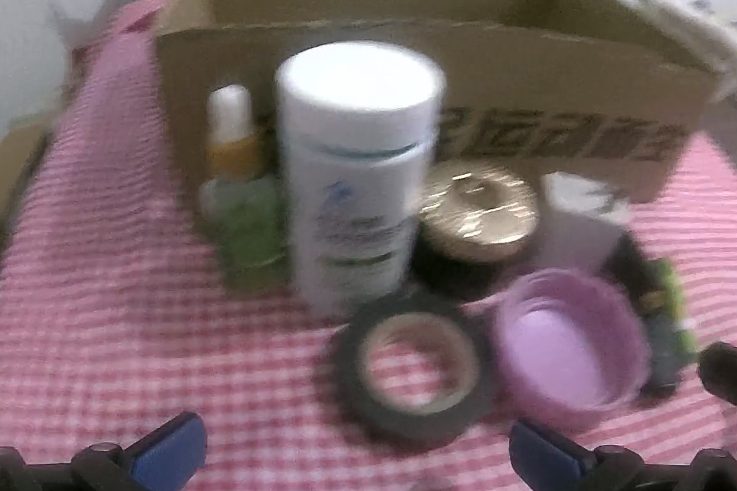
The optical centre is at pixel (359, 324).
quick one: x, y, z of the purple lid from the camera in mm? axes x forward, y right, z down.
(199, 94, 18)
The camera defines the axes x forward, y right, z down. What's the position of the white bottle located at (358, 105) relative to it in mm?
(127, -1, -57)
